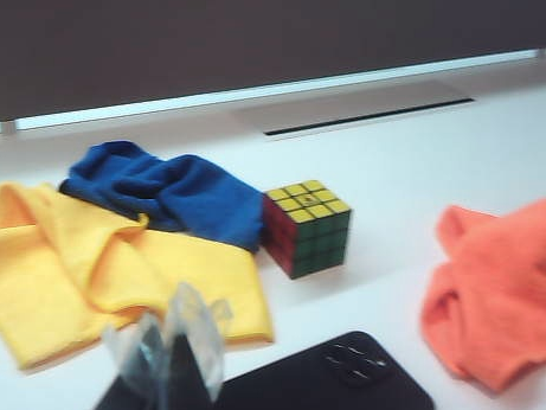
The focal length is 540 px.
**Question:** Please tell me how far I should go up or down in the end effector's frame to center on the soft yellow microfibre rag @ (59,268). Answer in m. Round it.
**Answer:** 0.24 m down

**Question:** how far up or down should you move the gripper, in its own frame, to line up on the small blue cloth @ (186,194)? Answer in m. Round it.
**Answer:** 0.24 m down

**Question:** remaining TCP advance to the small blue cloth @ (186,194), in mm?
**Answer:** 377 mm

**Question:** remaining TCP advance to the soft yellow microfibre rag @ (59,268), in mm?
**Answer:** 281 mm

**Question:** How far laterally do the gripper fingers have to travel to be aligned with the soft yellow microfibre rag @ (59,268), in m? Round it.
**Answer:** 0.13 m to the left

